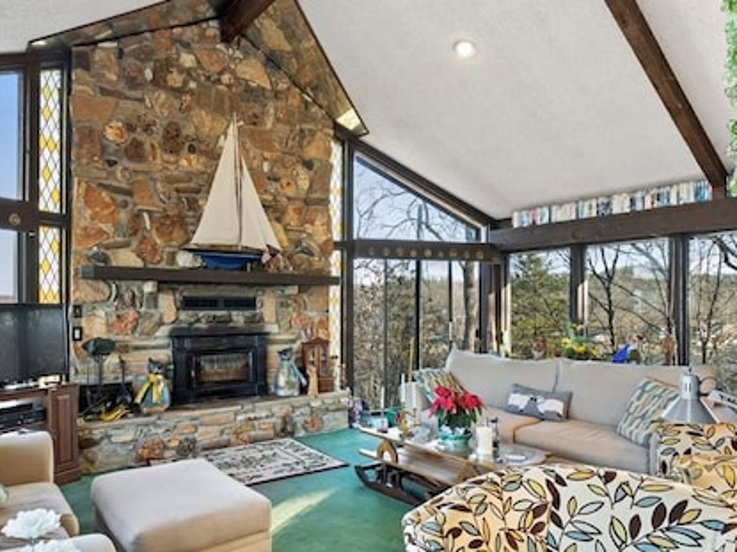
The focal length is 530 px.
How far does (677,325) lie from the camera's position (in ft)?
19.5

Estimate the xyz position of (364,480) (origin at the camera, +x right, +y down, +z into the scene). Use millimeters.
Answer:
(-38, 1581, 4022)

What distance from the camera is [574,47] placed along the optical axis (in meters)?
4.63

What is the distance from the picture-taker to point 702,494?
1.80m

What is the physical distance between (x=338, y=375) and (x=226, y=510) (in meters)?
3.85

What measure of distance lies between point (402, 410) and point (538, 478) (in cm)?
236

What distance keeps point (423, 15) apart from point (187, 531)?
433cm

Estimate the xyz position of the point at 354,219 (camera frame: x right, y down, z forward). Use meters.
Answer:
(-0.21, -0.70, 6.78)

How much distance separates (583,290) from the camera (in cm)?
680

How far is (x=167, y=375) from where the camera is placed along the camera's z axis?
4.88 metres

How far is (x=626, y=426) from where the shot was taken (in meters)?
4.03

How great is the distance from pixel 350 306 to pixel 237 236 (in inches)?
77.8

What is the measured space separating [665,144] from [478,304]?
308cm

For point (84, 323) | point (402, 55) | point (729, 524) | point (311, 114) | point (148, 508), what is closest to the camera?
point (729, 524)

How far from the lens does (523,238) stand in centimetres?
712

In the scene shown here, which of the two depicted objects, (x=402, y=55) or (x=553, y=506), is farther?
(x=402, y=55)

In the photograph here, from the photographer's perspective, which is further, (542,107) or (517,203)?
(517,203)

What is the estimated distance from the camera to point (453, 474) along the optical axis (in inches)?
136

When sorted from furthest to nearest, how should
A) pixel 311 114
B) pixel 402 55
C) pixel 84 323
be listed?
pixel 311 114 > pixel 402 55 > pixel 84 323

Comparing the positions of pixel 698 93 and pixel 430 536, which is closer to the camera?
pixel 430 536

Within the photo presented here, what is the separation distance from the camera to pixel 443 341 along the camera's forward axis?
7186 millimetres

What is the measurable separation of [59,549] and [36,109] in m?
4.34

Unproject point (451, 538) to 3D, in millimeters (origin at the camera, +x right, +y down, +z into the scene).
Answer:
(259, 834, 1666)
